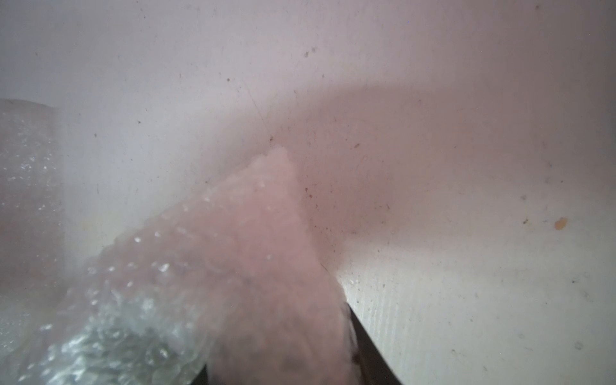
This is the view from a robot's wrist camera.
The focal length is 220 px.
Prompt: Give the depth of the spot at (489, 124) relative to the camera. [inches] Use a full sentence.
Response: The range from the camera to the spot at (489, 124) is 5.3 inches.

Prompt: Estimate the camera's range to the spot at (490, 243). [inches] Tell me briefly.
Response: The depth of the spot at (490, 243) is 5.5 inches.

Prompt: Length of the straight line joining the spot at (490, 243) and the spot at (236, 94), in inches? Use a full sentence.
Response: The 3D distance between the spot at (490, 243) and the spot at (236, 94) comes to 7.5 inches.

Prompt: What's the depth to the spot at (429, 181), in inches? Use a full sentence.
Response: The distance from the camera to the spot at (429, 181) comes out to 5.5 inches.

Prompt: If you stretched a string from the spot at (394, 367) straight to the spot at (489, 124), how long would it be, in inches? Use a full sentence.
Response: The spot at (394, 367) and the spot at (489, 124) are 6.5 inches apart.

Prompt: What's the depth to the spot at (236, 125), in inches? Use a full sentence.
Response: The distance from the camera to the spot at (236, 125) comes out to 5.7 inches.

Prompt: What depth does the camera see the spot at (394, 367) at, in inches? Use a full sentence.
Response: The spot at (394, 367) has a depth from the camera of 6.1 inches.

